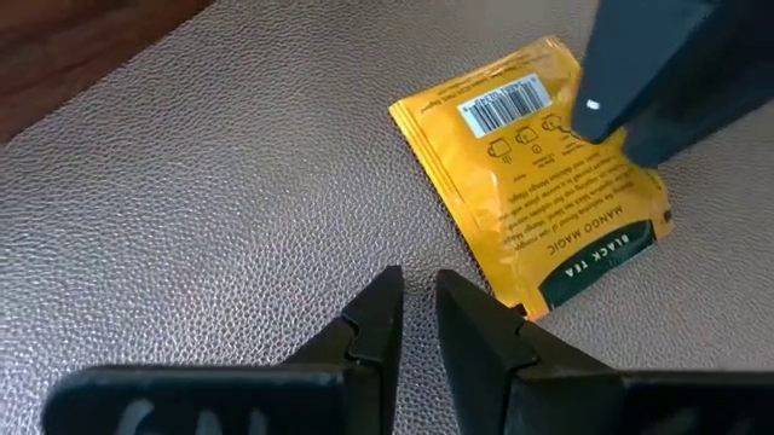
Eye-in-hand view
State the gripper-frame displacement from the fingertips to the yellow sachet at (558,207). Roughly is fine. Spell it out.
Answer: Four centimetres right / two centimetres up / one centimetre forward
